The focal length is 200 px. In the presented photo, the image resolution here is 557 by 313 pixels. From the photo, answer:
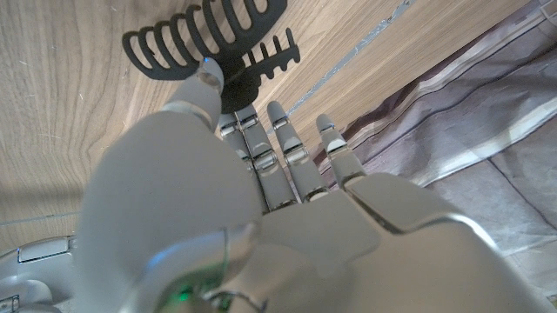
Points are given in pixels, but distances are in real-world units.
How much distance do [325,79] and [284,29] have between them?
0.444 feet

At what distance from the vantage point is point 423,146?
0.439m

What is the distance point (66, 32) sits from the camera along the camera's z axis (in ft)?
0.514

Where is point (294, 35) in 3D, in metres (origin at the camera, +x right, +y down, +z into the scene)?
(0.024, -0.139, 0.233)

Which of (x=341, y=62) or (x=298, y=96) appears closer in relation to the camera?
(x=341, y=62)

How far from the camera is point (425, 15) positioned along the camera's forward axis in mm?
282

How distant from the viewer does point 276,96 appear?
0.330 m

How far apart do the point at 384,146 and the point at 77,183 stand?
0.647 metres

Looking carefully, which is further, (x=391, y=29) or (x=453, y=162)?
(x=453, y=162)

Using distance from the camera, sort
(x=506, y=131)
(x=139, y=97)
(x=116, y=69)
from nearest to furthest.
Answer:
(x=116, y=69) < (x=139, y=97) < (x=506, y=131)

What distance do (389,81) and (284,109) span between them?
24.7cm

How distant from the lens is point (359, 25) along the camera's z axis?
25.6cm

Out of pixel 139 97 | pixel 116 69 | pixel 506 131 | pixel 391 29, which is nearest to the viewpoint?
pixel 116 69

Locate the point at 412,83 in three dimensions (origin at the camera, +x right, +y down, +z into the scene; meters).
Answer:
(0.339, -0.175, 0.475)

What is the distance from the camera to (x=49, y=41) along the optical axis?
0.158m

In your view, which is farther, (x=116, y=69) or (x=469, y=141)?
(x=469, y=141)

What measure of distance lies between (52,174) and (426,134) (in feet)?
2.307

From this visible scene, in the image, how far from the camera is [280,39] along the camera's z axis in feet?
0.759

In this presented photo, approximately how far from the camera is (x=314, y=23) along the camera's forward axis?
22.8cm

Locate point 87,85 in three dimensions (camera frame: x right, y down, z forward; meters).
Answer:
(-0.192, -0.071, 0.200)

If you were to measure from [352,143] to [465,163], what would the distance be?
0.749 feet

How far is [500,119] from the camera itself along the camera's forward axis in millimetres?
374

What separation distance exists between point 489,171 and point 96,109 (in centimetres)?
64.9
